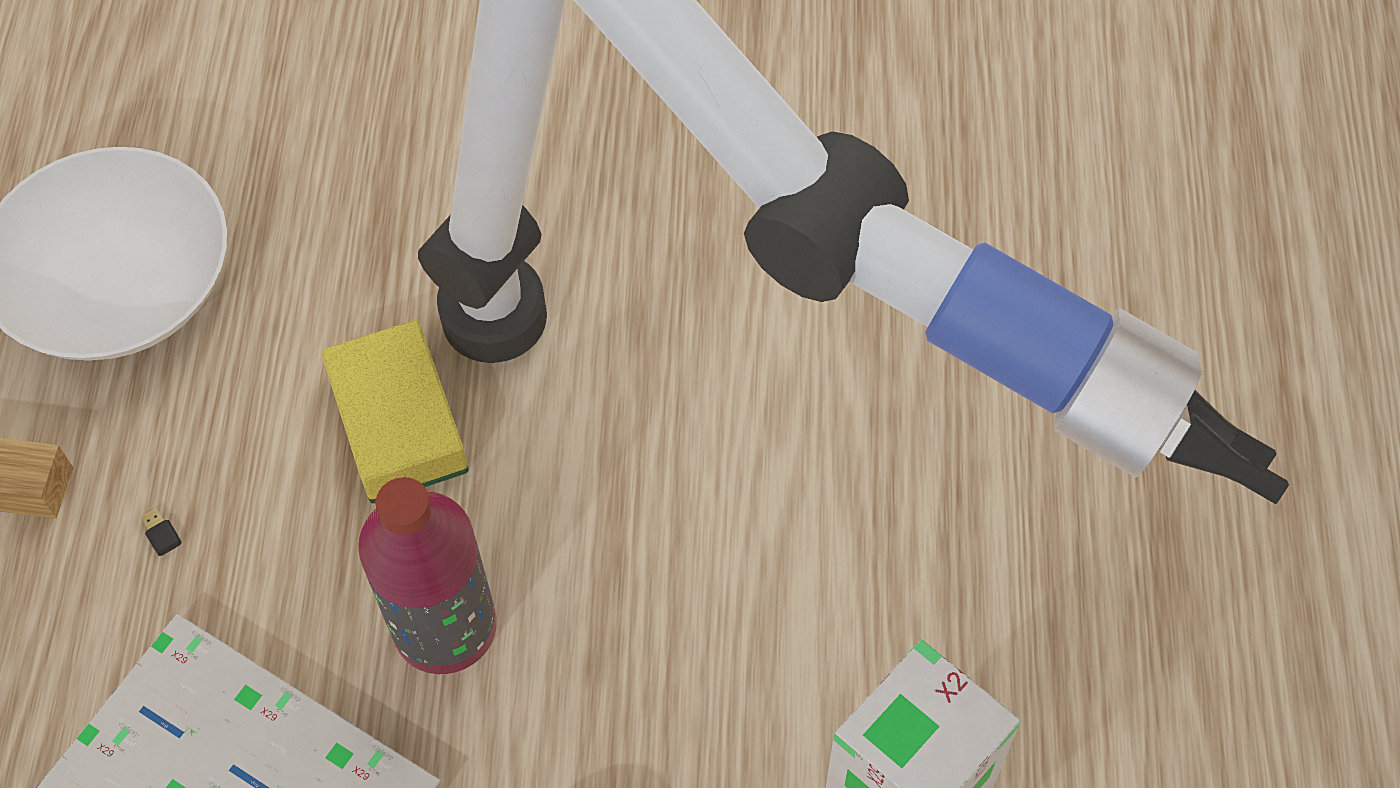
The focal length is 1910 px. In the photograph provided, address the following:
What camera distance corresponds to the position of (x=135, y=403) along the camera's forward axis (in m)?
1.33

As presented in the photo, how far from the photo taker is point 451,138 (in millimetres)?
1433

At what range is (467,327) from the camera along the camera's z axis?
131.4 cm

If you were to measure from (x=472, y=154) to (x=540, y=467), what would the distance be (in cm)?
26.3

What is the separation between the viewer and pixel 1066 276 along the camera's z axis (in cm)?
136.9

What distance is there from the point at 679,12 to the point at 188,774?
58.4cm

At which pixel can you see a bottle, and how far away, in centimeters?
(428,577), 111.1 centimeters

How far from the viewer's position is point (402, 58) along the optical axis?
4.823 feet

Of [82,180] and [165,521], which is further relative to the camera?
[82,180]

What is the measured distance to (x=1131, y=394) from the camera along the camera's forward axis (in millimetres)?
873

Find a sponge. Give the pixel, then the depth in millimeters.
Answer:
[394, 408], 1281 millimeters

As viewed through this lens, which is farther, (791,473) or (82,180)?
(82,180)

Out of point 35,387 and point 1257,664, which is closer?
point 1257,664

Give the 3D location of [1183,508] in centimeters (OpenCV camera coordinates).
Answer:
(32.4, 7.7, 128.1)

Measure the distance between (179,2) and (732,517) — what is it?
0.62 metres

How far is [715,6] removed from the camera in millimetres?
1491

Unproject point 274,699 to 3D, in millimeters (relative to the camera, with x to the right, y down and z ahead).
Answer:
(-267, 192, 1201)

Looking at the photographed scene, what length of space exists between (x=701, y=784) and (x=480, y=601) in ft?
0.59

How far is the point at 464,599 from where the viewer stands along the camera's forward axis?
1.15 m
